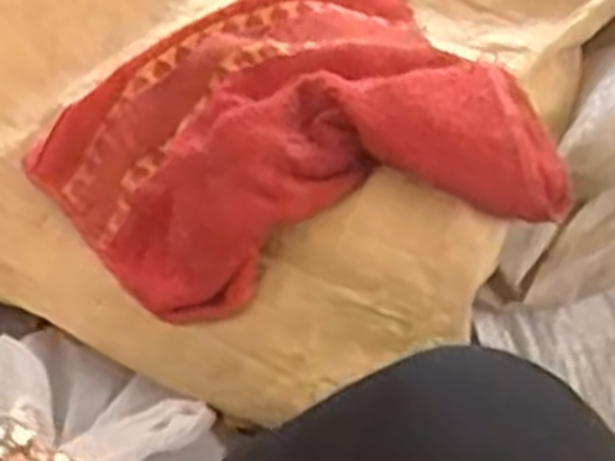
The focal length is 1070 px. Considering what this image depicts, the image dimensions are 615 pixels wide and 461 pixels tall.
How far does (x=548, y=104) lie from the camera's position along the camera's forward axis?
0.61 meters

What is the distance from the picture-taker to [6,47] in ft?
2.87

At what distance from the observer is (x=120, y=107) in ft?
2.27

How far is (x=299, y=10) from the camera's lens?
0.69 meters

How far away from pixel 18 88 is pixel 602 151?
46.4cm

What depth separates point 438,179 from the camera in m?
0.56

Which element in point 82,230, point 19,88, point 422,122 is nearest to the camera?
point 422,122

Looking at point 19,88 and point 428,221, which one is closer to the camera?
point 428,221

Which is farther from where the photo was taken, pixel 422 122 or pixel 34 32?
pixel 34 32

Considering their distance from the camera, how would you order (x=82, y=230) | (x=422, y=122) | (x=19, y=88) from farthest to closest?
(x=19, y=88), (x=82, y=230), (x=422, y=122)

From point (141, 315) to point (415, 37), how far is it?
255 mm

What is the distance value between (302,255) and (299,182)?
4.6 cm

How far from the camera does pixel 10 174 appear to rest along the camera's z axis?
73.2 centimetres

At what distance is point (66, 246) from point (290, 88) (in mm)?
186

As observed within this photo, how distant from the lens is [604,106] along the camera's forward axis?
59.4cm

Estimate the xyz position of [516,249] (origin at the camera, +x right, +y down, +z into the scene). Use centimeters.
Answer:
(11.4, 1.0, 58.7)

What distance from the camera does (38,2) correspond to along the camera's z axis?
916 millimetres

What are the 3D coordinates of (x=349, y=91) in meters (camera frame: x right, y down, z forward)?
(0.023, -0.077, 0.588)

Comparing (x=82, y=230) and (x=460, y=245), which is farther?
(x=82, y=230)

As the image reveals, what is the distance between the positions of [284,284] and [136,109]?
0.539ft

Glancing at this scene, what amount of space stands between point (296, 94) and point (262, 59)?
4.5 centimetres

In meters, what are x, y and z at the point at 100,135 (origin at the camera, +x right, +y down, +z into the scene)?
(-0.136, -0.063, 0.700)

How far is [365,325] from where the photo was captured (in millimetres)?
587
